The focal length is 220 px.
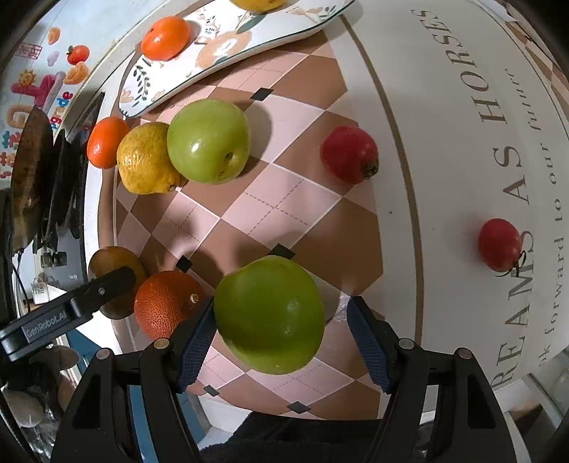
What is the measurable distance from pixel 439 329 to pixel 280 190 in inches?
5.30

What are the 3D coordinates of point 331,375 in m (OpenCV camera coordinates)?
(0.033, 0.089, 0.126)

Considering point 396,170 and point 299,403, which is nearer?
point 396,170

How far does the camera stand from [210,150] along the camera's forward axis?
10.4cm

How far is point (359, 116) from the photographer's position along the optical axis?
115 millimetres

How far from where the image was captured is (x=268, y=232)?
0.14m

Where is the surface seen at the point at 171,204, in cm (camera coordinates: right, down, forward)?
(-9.4, -3.2, 16.6)

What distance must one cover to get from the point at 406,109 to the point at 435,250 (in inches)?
3.51

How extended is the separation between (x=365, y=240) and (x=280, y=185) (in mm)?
61

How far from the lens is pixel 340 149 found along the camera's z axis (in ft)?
0.33

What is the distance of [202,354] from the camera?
0.281 feet

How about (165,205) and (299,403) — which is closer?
(299,403)

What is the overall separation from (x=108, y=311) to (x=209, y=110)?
6.79 inches

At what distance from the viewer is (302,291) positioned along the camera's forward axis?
0.09 meters

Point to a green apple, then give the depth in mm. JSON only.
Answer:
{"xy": [269, 313], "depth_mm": 87}

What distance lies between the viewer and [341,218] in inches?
4.83

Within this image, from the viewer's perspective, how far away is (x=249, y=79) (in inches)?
5.49
